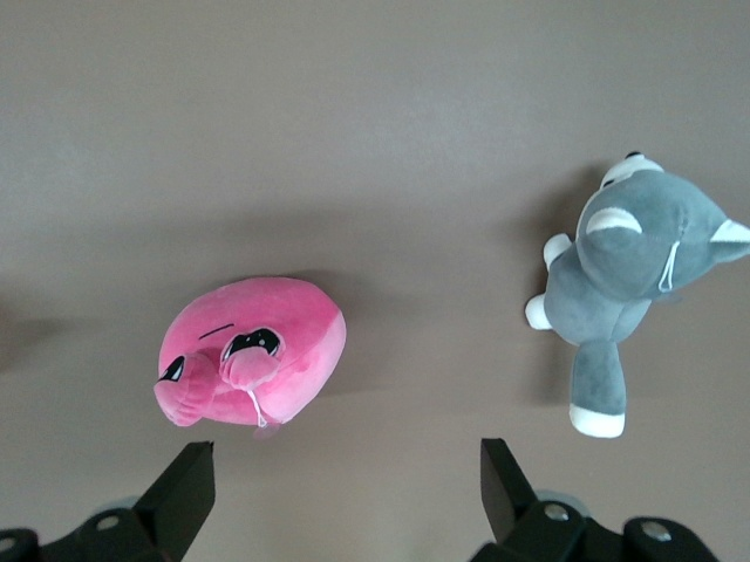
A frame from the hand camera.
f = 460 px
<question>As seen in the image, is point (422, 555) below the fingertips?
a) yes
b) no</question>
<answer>a) yes</answer>
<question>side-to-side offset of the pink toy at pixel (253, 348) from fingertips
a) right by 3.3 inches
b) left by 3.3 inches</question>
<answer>b) left by 3.3 inches</answer>
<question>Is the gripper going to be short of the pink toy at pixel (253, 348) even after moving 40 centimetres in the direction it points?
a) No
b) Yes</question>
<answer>a) No</answer>
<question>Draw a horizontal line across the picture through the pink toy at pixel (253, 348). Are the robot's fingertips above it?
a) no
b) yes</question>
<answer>a) no</answer>
